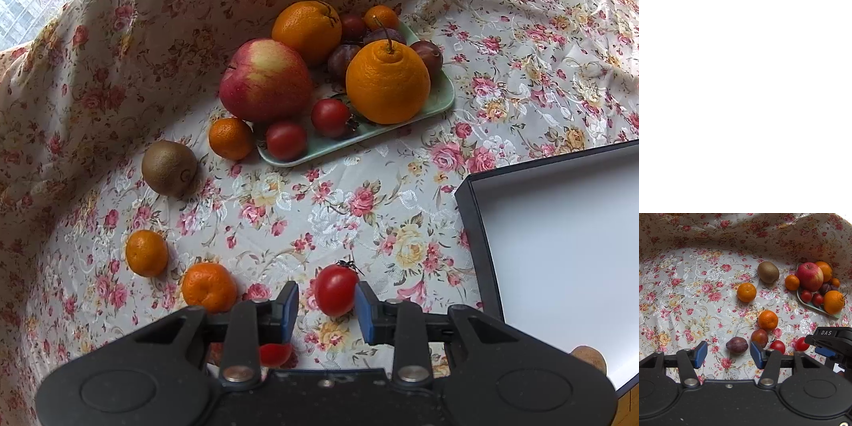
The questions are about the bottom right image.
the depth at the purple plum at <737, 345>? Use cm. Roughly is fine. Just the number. 24
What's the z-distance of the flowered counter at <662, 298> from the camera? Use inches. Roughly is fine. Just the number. 11
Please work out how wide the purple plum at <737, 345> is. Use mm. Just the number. 39
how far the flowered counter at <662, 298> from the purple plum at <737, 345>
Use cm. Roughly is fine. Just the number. 21
